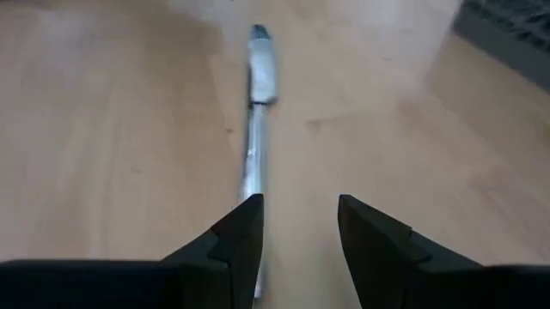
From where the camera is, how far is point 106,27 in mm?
279

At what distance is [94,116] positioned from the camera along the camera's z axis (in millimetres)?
188

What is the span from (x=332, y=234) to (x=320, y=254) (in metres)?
0.011

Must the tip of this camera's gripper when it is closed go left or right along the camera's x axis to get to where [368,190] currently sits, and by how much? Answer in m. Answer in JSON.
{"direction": "right", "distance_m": 0.037}

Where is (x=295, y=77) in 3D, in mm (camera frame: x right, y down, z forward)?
(14, -60, 213)

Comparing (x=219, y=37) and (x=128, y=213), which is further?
(x=219, y=37)

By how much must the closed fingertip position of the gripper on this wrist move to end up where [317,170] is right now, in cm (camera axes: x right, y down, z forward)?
(1.2, -1.0, 4.3)

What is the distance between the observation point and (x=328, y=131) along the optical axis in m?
0.172

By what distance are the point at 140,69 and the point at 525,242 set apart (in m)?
0.268

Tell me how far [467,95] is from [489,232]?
10.9 cm

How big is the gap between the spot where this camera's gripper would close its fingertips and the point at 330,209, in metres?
0.032

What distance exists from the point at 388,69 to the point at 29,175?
24.8 centimetres

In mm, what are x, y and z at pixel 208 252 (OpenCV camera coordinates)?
(-15, 21, 60)

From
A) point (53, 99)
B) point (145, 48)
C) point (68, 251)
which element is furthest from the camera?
point (145, 48)

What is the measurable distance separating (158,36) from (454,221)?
0.915 feet

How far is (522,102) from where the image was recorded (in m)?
0.187

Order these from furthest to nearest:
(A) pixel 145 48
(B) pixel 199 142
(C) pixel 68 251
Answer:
1. (A) pixel 145 48
2. (B) pixel 199 142
3. (C) pixel 68 251

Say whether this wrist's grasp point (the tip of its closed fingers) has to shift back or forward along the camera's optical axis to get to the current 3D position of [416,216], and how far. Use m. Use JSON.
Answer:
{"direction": "forward", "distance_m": 0.023}

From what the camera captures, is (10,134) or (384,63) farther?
(384,63)

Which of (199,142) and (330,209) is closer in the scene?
(330,209)

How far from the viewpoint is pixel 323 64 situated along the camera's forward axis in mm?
224

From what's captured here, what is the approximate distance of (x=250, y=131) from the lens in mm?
171

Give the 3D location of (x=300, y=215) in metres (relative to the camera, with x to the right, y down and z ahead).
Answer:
(0.012, 0.029, 0.134)

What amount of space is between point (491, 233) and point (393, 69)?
139mm

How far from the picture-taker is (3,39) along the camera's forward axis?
0.867 feet

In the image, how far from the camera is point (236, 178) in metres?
0.150

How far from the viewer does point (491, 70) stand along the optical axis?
8.38 inches
